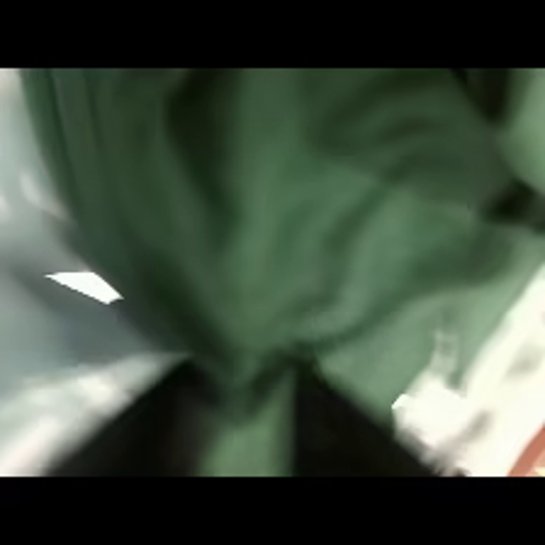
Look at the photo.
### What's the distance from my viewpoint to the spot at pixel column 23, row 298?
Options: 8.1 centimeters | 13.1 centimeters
13.1 centimeters

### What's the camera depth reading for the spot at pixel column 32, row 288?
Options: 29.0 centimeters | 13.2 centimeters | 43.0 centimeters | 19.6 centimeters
13.2 centimeters

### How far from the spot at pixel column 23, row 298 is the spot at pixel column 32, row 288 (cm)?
0.3 centimeters

